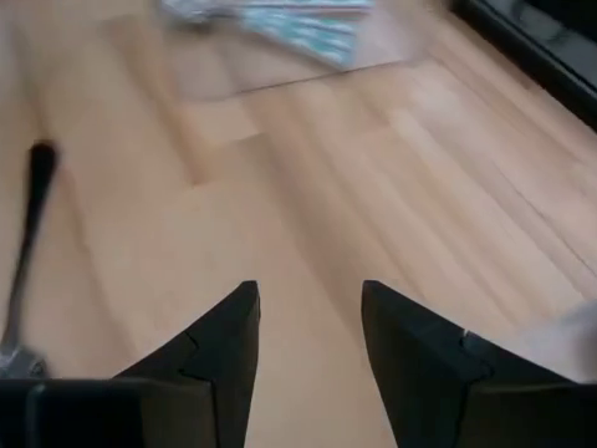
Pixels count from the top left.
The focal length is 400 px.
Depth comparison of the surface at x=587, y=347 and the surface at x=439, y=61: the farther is the surface at x=439, y=61.
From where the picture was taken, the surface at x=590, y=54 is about 403 mm away.
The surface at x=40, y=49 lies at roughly 317 mm from the camera.
